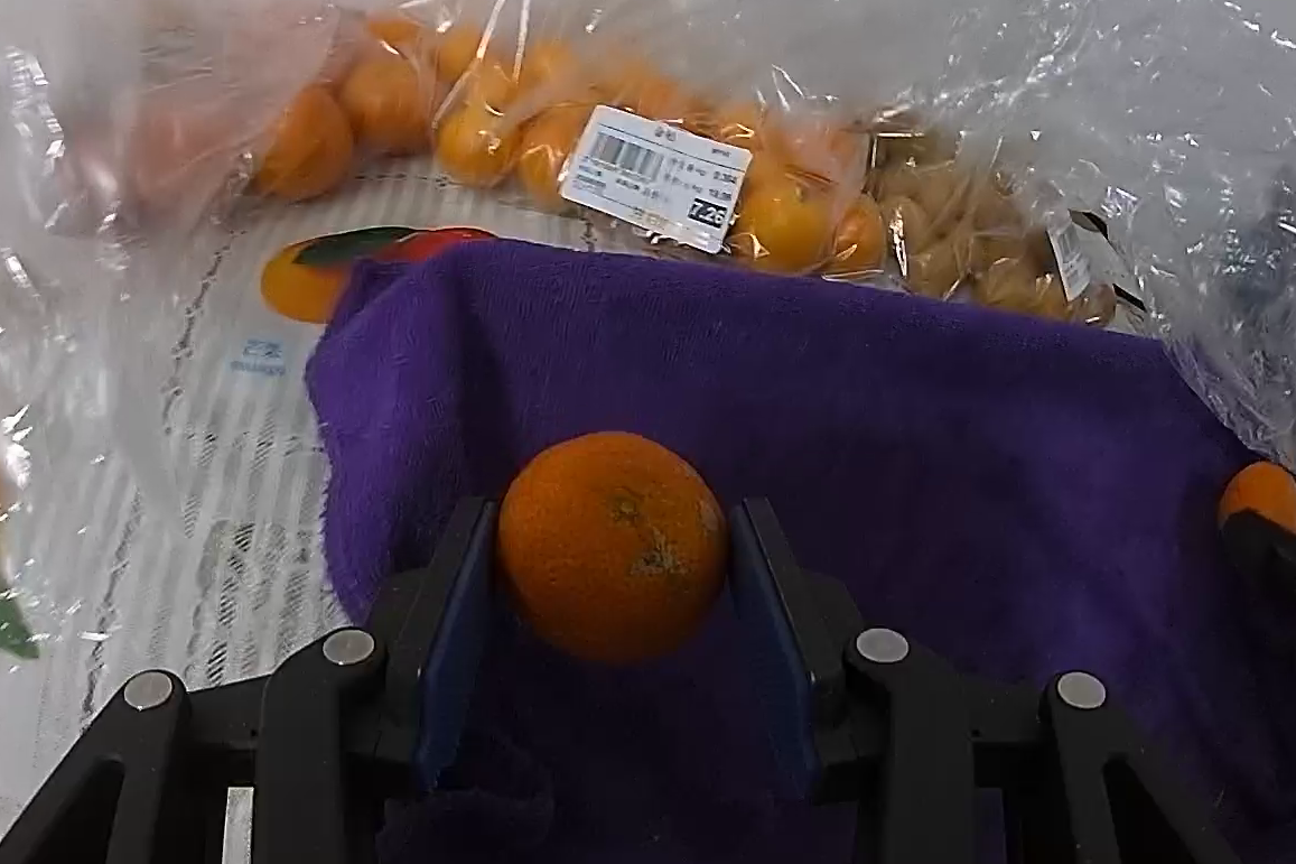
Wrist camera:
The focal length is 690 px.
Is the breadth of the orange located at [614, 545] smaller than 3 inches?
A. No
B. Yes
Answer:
B
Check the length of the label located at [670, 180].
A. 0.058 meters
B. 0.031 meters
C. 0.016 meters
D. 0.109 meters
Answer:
A
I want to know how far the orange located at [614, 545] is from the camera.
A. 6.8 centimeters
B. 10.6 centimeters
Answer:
B
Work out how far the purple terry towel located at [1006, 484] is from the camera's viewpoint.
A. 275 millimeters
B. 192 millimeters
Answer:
B
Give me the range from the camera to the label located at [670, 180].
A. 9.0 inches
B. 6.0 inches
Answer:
A
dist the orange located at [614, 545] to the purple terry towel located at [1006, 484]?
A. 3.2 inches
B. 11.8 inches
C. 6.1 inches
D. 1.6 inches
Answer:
C
